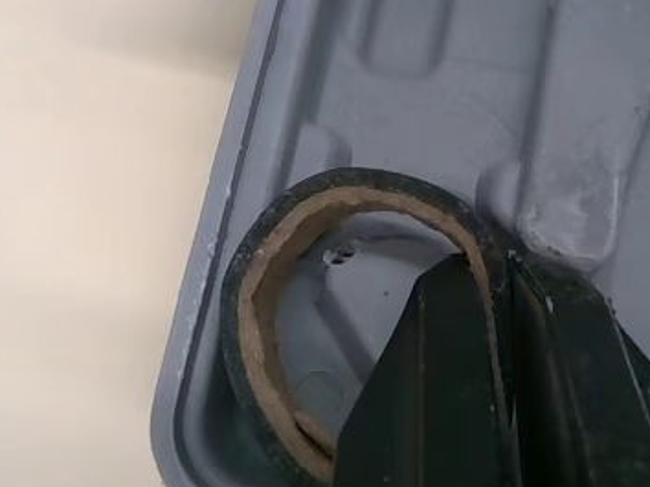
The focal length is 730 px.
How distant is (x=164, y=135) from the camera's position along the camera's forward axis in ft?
0.41

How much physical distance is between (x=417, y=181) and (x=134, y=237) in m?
0.05

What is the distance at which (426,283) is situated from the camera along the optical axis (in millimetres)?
86

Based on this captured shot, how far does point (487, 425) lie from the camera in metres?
0.06

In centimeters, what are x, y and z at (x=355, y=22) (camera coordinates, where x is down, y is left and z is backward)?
(-3.5, -0.5, -11.3)

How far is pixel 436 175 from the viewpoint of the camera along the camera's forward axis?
0.11 meters

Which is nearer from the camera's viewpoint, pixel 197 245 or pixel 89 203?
pixel 197 245

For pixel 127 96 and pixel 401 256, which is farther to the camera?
pixel 127 96

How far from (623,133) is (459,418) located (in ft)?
0.19

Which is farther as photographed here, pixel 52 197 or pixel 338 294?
pixel 52 197

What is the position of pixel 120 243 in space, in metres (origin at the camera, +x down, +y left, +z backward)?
(0.000, 0.033, -0.124)

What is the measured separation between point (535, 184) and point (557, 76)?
0.02 meters

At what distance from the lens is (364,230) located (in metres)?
0.11

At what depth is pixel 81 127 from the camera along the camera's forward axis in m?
0.13

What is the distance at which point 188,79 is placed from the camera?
12.7 centimetres

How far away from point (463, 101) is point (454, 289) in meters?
0.04

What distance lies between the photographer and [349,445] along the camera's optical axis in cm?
6.6
